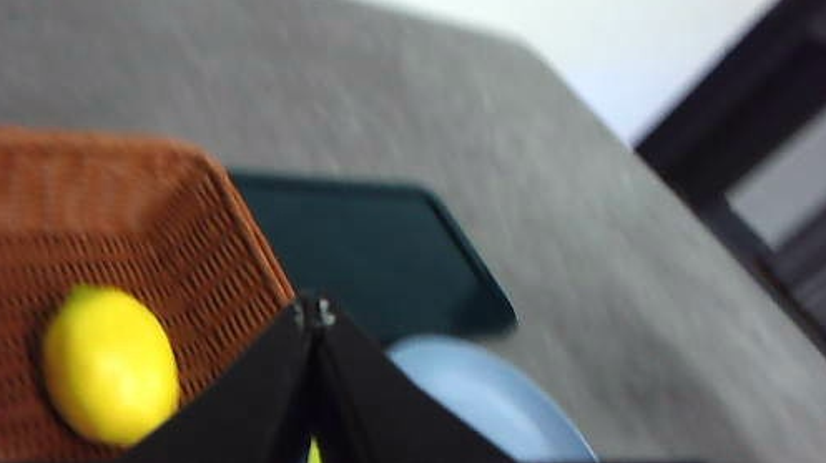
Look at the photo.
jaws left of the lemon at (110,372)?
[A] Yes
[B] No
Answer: B
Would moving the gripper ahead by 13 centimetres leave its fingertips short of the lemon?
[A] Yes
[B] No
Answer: A
